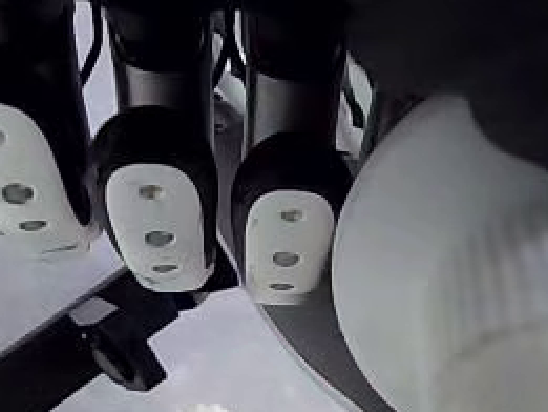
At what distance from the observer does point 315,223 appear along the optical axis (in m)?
0.115

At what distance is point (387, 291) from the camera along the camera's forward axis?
8.5 cm

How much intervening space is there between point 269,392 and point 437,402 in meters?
0.529

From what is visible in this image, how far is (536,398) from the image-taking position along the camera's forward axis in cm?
6.4

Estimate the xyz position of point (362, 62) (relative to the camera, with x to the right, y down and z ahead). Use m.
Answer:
(0.009, -0.014, 0.065)

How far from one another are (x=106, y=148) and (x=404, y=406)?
0.065 m

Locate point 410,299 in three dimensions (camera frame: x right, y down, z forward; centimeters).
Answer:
(1.8, 1.2, 8.1)

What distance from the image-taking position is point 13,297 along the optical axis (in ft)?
1.679

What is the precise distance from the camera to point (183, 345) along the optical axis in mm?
551

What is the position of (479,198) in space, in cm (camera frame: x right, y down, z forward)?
(2.4, -0.1, 7.4)

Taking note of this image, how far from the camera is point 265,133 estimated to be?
0.395 feet

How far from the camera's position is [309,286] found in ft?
0.418

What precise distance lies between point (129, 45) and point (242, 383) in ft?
1.640

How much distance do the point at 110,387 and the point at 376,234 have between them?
19.48 inches

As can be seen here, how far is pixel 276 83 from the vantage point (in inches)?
4.38

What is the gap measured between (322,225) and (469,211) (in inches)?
1.72

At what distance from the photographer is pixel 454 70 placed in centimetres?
5.8
